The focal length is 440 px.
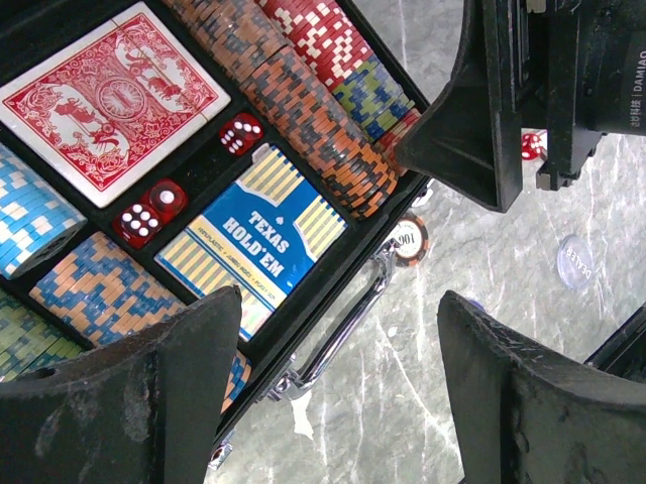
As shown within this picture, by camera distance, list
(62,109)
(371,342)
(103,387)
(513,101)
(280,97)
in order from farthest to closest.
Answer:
(371,342) > (280,97) > (62,109) > (513,101) > (103,387)

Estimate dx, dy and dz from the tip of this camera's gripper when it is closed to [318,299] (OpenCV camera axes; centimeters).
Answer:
(-0.7, 1.3, 9.1)

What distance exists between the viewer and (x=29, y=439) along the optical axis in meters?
0.06

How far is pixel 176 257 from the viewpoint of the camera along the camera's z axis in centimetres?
22.5

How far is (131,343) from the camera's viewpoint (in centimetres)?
9.7

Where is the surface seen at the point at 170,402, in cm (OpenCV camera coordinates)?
(-3.3, 3.5, 9.6)

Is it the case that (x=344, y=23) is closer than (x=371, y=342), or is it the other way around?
(x=344, y=23)

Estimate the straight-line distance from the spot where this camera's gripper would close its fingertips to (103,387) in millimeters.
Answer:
87

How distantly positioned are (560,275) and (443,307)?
0.32 m

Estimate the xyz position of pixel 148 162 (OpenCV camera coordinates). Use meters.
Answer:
(-0.087, -0.040, 0.226)

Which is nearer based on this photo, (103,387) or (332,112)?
(103,387)

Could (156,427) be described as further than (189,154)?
No

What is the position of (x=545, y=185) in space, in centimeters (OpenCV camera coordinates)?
(10.0, -2.6, 18.9)

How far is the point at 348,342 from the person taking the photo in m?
0.29

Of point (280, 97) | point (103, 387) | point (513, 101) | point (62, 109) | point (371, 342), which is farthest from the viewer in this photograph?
point (371, 342)

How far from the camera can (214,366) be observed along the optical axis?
0.407 ft

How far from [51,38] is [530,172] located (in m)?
0.36

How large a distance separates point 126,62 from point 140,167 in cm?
5.4

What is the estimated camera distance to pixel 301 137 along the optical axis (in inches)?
9.80

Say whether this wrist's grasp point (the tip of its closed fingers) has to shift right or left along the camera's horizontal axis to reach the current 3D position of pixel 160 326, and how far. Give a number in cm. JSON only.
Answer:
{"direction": "left", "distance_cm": 4.4}

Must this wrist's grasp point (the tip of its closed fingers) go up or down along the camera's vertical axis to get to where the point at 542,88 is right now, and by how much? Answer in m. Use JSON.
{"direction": "up", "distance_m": 0.082}

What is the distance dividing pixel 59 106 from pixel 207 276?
10.5cm

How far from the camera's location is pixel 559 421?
58 millimetres

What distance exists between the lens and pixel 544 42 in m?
0.16

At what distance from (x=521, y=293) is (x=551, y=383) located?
0.33 m

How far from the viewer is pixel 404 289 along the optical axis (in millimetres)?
317

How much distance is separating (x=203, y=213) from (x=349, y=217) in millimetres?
88
